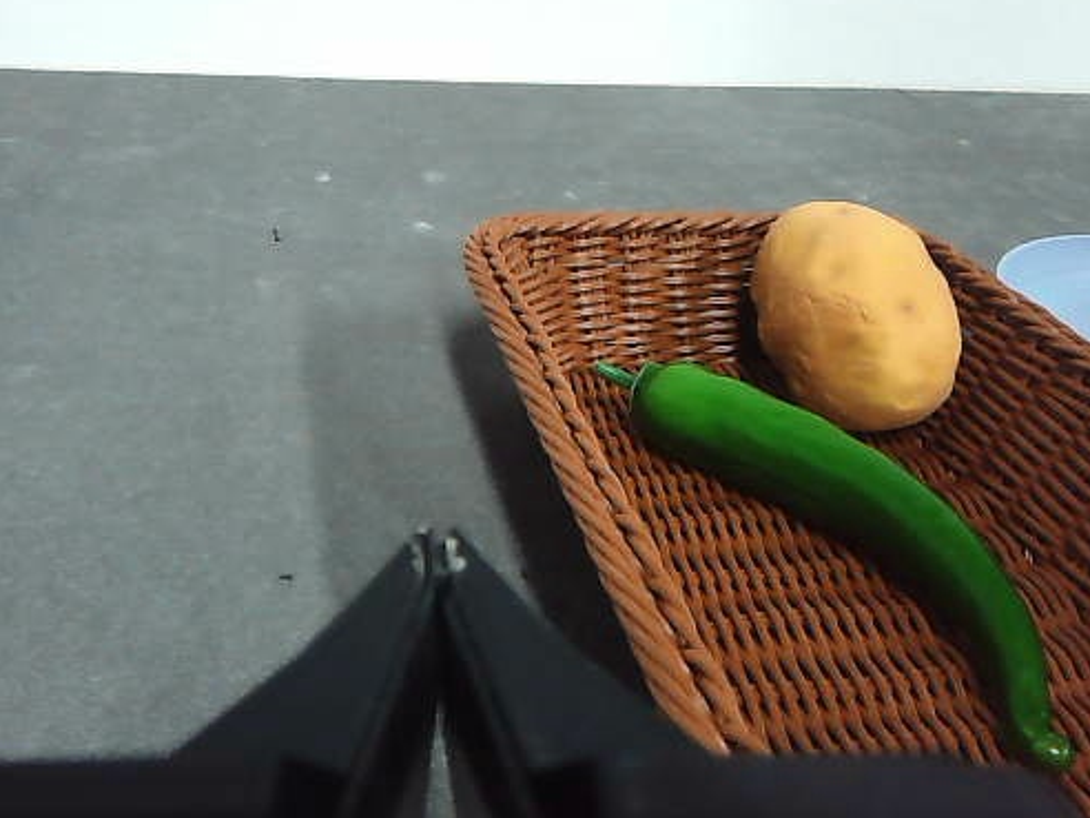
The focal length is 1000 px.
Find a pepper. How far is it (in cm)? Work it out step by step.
Pixel: (772, 448)
Edges: (665, 363), (1047, 681)
Size in pixels = √((1047 - 665)² + (681 - 363)²) = 497 px
Real size ≈ 14.1 cm
Distance = focal length × real size / size in pixels = 1000 × 14.1 / 497 = 28.4 cm
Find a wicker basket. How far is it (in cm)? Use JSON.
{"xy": [772, 646], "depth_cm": 27.4}
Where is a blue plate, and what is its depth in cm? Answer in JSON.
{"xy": [1073, 275], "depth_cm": 49.9}
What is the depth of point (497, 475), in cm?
35.3
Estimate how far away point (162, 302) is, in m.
0.440
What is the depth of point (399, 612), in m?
0.105
